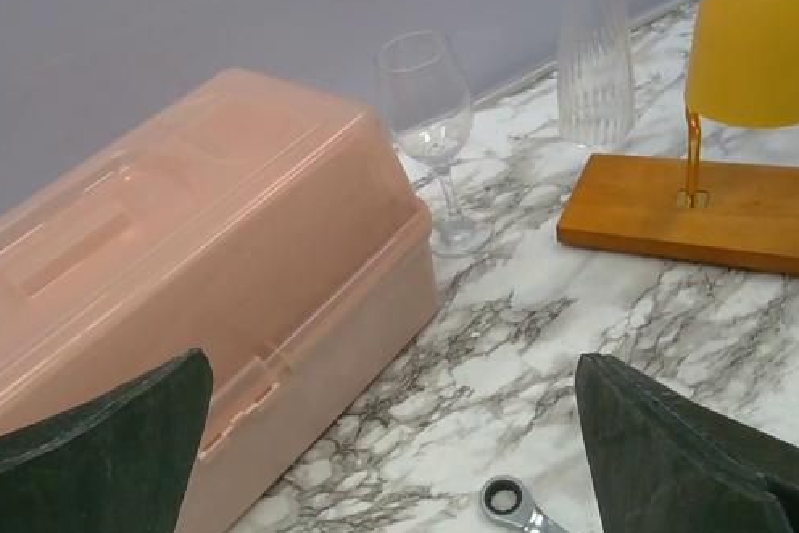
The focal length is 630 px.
Query: Is the box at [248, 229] on the left or right of the gripper as seen in the photo?
Result: Should be left.
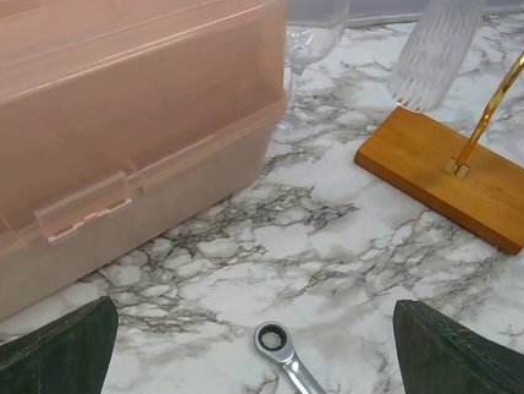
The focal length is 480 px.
Query: Is the box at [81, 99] on the left or right of the gripper as seen in the photo?
Result: Should be left.
